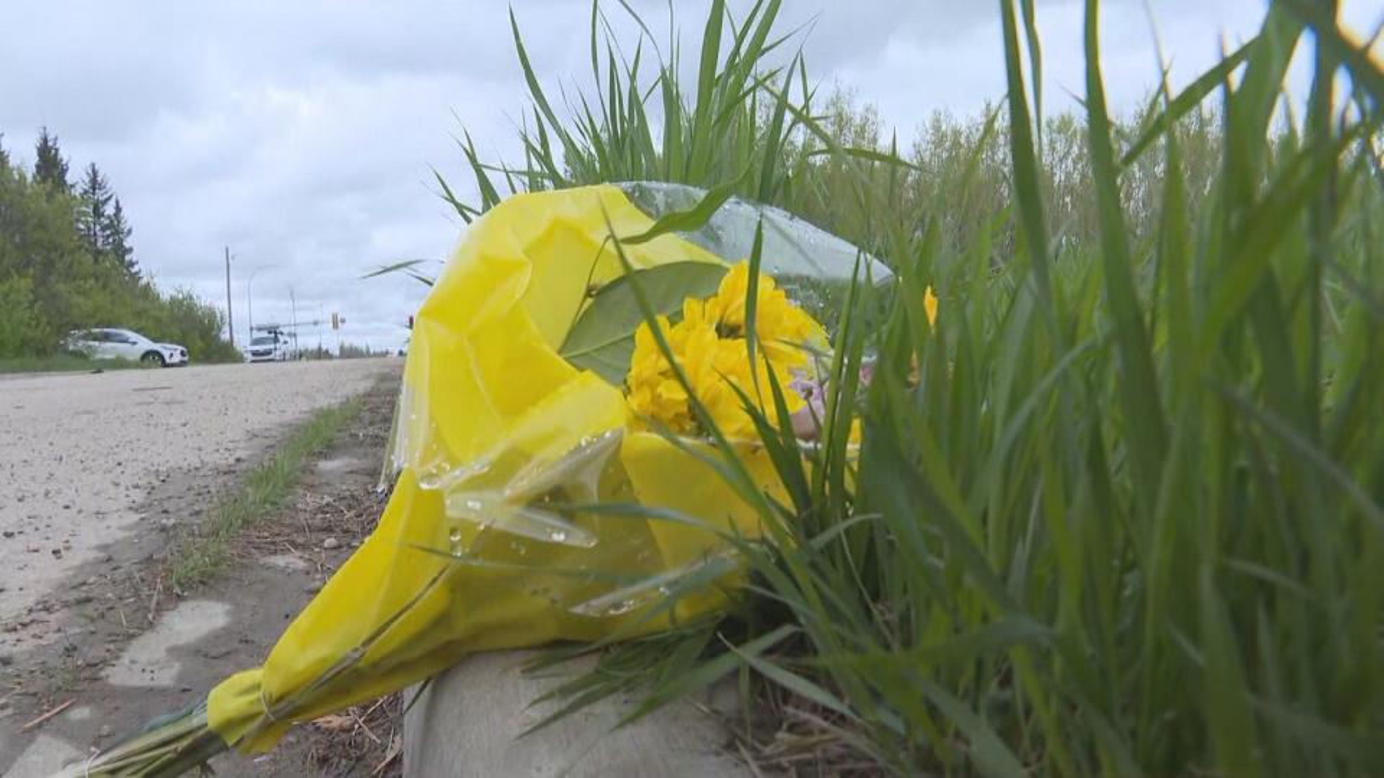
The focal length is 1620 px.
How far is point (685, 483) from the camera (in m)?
0.90
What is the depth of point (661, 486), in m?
0.91
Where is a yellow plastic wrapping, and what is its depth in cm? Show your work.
Location: (502, 484)
Opposite edges: (264, 748), (649, 221)
Size in the image = √((649 - 264)² + (748 - 221)²) = 653 px
Physical size ≈ 37.7 cm
Distance = focal length × physical size / size in the image = 1620 × 37.7 / 653 = 93.5 cm
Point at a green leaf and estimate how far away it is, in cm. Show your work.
Location: (624, 314)
Opposite edges: (568, 360), (710, 262)
Size in the image = √((710 - 568)² + (360 - 262)²) = 173 px
Physical size ≈ 10.7 cm
Distance = focal length × physical size / size in the image = 1620 × 10.7 / 173 = 100.2 cm
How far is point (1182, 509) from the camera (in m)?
0.72
